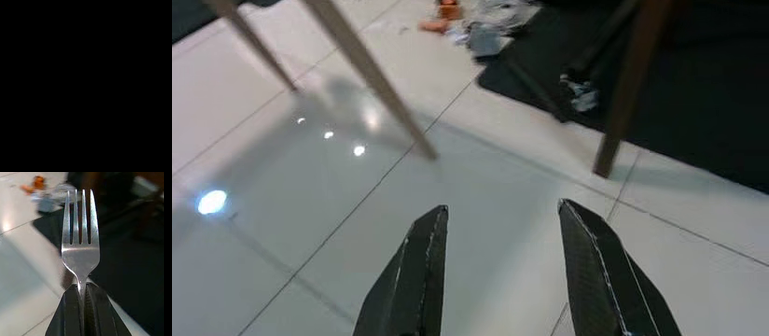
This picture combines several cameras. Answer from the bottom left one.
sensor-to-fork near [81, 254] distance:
0.121m
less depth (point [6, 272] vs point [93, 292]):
point [93, 292]
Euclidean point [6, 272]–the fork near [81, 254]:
0.876m
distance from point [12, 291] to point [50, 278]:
0.189m
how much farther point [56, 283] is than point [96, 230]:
0.813m
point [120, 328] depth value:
0.075m
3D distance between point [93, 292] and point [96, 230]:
0.056m
